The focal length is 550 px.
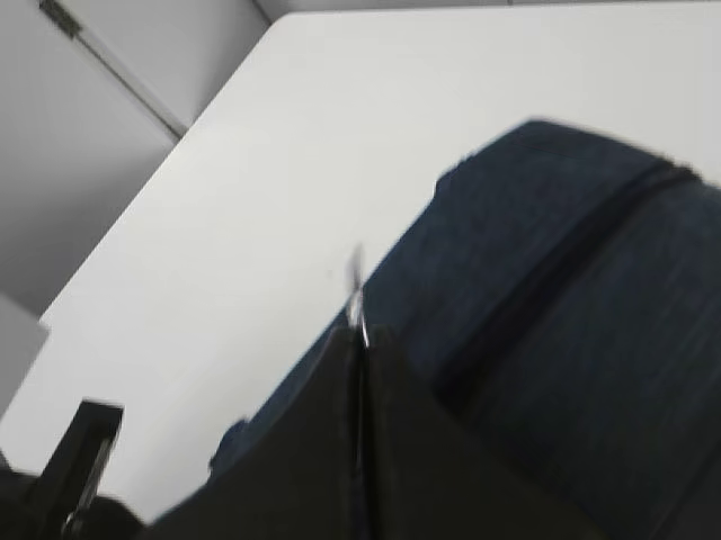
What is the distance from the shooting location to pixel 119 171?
0.685 metres

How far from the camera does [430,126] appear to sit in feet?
1.616

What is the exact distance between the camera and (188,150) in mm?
673

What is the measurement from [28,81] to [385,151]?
0.393m

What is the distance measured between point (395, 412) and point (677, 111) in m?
0.386

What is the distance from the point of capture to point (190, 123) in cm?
71.9

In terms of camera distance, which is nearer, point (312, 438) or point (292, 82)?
point (312, 438)

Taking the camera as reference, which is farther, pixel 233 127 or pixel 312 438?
pixel 233 127

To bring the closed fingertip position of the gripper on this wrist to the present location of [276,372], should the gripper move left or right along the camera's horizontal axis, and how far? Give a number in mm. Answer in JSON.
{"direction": "left", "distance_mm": 65}

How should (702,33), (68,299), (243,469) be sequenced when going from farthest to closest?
(68,299) → (702,33) → (243,469)

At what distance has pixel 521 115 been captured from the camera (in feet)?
1.476

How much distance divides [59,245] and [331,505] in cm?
70.5

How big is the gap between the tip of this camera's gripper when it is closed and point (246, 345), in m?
0.352

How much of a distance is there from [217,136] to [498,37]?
13.17 inches

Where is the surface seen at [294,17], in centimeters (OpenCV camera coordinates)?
(-8.9, -30.0, 71.9)

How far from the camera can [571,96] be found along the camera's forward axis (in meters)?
0.435

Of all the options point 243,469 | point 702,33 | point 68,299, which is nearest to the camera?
point 243,469

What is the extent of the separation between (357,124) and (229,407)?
288 mm

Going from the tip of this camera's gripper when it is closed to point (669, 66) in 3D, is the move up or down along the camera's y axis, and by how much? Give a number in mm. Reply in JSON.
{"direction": "up", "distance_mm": 159}

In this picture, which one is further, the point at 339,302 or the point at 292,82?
the point at 292,82

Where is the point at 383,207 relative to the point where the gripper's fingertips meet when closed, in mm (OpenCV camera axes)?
(18, -61, 346)

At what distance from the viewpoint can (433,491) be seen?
0.209ft

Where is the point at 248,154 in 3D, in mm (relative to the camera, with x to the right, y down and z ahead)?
(-126, -104, 605)

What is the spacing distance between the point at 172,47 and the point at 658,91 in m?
0.541

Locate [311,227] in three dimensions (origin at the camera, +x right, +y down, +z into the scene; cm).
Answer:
(-4.6, -1.9, 49.5)

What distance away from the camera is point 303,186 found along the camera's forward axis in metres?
0.532

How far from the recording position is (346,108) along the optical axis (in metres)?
0.566
